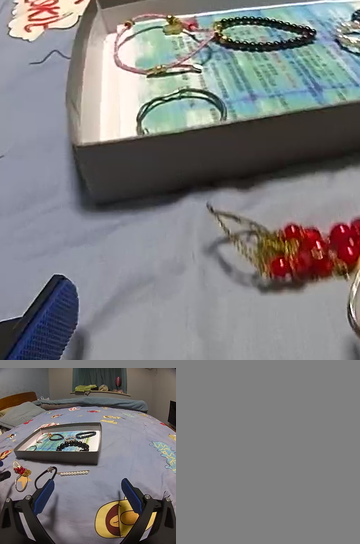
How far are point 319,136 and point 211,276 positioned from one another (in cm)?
7.8

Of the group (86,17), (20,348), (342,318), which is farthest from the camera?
(86,17)

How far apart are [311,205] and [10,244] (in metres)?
0.13

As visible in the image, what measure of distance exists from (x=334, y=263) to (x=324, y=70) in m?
0.14

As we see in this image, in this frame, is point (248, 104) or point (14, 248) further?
point (248, 104)

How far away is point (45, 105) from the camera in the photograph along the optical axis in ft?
0.79

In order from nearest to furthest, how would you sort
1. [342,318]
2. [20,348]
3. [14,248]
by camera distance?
[20,348] → [342,318] → [14,248]

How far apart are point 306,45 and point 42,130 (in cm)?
18.6

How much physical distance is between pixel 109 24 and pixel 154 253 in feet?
0.71

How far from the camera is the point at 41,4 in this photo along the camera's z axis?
36.5 cm

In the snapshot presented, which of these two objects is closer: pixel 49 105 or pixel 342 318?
pixel 342 318

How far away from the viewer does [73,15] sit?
33.6 centimetres

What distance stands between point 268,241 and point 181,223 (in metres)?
0.04

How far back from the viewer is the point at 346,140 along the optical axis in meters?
0.18

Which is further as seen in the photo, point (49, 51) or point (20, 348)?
point (49, 51)

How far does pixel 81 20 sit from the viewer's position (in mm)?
259

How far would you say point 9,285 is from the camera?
0.15 metres

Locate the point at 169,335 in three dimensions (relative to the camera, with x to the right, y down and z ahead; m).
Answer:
(-0.005, 0.054, 0.133)

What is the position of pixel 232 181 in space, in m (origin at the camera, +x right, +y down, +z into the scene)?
(0.023, 0.001, 0.180)

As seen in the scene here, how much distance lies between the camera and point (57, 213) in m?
0.18

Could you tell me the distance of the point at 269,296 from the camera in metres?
0.14

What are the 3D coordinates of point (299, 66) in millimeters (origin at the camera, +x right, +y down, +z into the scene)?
(76, -73, 246)

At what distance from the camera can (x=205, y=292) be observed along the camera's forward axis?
144mm
